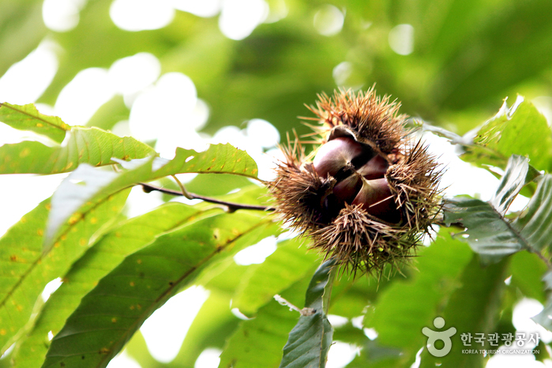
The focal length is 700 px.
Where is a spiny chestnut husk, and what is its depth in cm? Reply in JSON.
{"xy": [358, 184], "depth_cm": 32.3}
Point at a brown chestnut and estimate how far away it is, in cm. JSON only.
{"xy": [336, 155], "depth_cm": 33.1}
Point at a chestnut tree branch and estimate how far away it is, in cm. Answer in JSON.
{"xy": [204, 198], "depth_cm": 34.1}
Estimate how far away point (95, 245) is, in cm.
35.1
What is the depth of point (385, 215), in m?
0.316
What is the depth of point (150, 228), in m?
0.363
